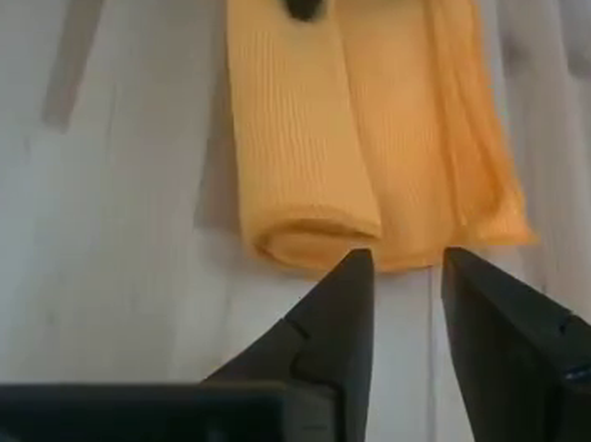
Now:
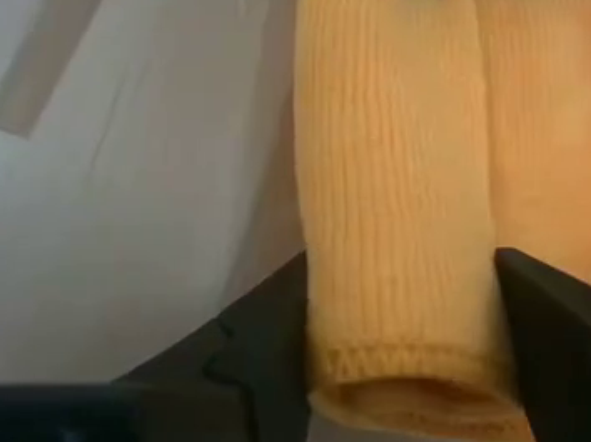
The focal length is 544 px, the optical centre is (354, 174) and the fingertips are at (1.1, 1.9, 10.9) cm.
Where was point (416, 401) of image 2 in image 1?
[314, 238]
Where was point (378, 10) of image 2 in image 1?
[278, 40]
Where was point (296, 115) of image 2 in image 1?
[233, 109]
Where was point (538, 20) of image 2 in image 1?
[375, 26]
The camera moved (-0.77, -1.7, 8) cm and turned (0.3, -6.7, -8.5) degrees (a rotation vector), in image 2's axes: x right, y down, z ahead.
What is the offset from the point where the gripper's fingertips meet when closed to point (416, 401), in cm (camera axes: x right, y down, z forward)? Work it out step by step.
In image 1: (314, 238)
Lens distortion: small
With the camera's turn undone = (314, 238) rotated by (-0.3, 6.7, 8.5) degrees = (368, 239)
Disparity in y = 239 − 401 = -162 px
Pixels from centre = 239 − 174 = 65 px
Depth = (focal length × move down − pixels from centre × move ahead) ÷ disparity = (544 × (-1.7) − 65 × 8) ÷ (-162) = (-924.8 − 520) ÷ (-162) = -1444.8 ÷ (-162) = 8.9 cm
Right of the camera = (x − centre x) × depth ÷ focal length = (416 − 354) × 8.9 ÷ 544 = 1.0 cm
Down from the camera = (y − centre y) × depth ÷ focal length = (401 − 174) × 8.9 ÷ 544 = 3.7 cm
From the fingertips = (right, down, depth) − fingertips = (1.0, 3.7, 8.9) − (1.1, 1.9, 10.9) = (-0.1, 1.8, -2.0) cm
Would the fingertips close on that exact spot? maybe
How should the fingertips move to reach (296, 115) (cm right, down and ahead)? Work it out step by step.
In image 1: (233, 109)
Lens distortion: too large to triangulate
Depth ≈ 10.5 cm
Right of the camera = (x − centre x) × depth ÷ focal length = (296 − 354) × 10.5 ÷ 544 = -1.1 cm
Down from the camera = (y − centre y) × depth ÷ focal length = (115 − 174) × 10.5 ÷ 544 = -1.1 cm
From the fingertips = (right, down, depth) − fingertips = (-1.1, -1.1, 10.5) − (1.1, 1.9, 10.9) = (-2.2, -3.0, -0.4) cm
Would the fingertips close on that exact spot? no
